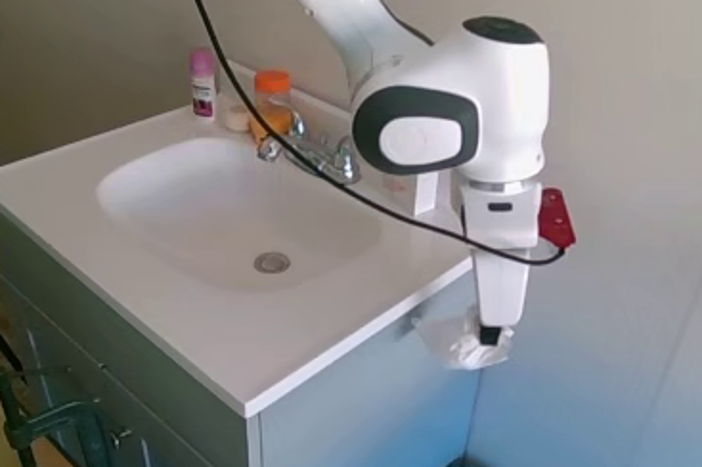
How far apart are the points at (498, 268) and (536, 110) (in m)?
0.140
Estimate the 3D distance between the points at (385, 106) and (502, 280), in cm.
18.5
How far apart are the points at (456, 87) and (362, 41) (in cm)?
13.2
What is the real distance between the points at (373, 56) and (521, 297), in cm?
25.7
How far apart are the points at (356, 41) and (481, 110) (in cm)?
15.6
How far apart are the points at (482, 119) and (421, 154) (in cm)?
5.9
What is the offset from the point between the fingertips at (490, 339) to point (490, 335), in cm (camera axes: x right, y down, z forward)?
-0.3, -0.6, -1.5
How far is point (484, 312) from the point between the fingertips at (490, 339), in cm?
15.2
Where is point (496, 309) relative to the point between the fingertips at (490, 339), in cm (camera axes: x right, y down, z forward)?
-2.3, -4.2, -14.7
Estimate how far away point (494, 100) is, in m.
0.632
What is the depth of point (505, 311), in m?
0.681
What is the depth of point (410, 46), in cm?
70.0
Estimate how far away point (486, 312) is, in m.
0.684
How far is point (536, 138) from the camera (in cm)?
66.4
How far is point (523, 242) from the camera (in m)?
0.655
